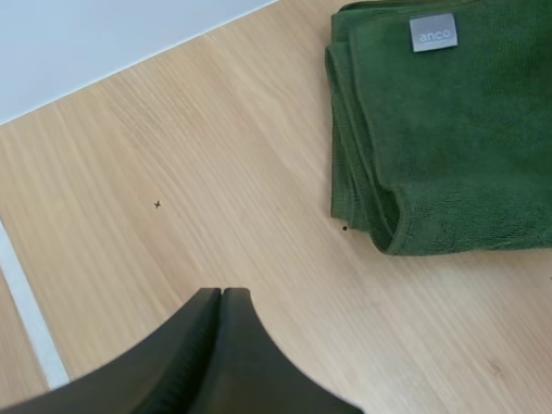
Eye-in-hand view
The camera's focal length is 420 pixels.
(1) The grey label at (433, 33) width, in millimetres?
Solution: 32 mm
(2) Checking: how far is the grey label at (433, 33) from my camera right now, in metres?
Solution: 0.31 m
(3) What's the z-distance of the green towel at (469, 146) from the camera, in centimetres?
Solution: 29 cm
